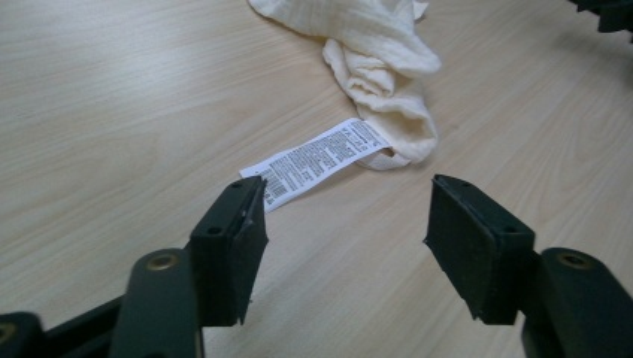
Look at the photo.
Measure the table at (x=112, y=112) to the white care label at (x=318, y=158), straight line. ~12.2 cm
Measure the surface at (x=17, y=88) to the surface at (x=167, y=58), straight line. ~8.4 cm
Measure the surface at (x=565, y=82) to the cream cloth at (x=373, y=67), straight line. ~21.0 cm
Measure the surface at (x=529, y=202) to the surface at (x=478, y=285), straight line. ~16.4 cm
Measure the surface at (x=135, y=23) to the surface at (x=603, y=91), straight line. ~41.5 cm
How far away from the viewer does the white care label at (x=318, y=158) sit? ~19.1 cm
